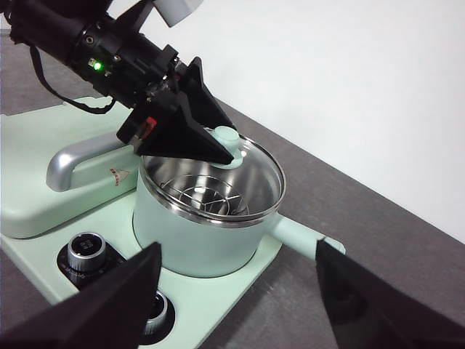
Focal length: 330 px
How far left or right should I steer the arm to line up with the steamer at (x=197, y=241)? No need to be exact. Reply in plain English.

39 mm to the left to line up with the steamer at (x=197, y=241).

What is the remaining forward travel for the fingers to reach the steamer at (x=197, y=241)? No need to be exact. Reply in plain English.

The steamer at (x=197, y=241) is 160 mm ahead.

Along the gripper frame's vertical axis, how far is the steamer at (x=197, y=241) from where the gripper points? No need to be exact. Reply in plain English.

The TCP, moving up or down in gripper coordinates to center on the steamer at (x=197, y=241), needs to go 99 mm down.

